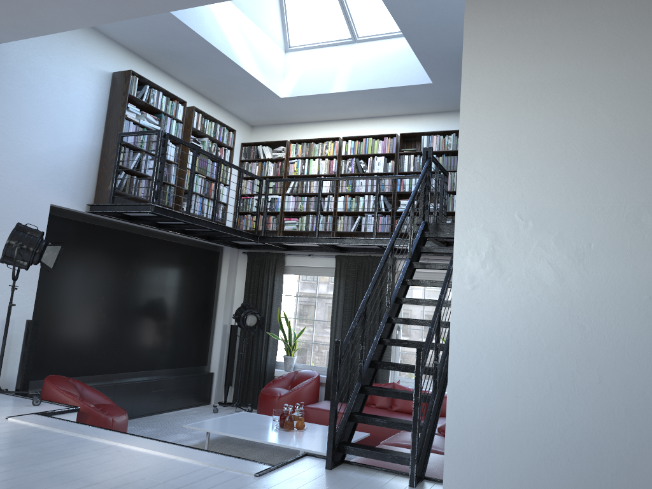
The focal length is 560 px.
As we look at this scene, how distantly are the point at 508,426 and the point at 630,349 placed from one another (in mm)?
702

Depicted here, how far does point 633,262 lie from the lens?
2770 millimetres

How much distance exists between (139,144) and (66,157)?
0.89 meters

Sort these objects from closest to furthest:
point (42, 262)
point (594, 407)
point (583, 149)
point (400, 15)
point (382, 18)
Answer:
point (594, 407), point (583, 149), point (42, 262), point (400, 15), point (382, 18)

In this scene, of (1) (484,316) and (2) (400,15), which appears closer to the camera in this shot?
(1) (484,316)

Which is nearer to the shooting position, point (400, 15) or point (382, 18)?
point (400, 15)

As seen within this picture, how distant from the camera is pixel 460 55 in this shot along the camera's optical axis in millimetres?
6419

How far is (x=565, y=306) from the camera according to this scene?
113 inches

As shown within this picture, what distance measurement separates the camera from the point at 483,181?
10.3 feet

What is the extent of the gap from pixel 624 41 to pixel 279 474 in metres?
3.17

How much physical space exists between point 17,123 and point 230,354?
4.59m

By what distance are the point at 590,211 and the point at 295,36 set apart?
604 cm

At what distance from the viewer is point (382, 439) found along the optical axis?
6.63 meters

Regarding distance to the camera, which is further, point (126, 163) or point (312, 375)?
point (312, 375)

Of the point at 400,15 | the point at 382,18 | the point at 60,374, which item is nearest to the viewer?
the point at 400,15

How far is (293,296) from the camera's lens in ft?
28.9

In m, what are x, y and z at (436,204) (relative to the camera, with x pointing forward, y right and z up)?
(6.46, 1.26, 0.20)

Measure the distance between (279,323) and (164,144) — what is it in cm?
339

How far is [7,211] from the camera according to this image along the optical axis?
554 centimetres

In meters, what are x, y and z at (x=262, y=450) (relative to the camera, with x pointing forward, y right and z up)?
(6.12, -0.69, -2.48)

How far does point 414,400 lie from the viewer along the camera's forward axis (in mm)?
3522

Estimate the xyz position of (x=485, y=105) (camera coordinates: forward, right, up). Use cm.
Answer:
(322, 91, 66)

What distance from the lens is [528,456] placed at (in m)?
2.81
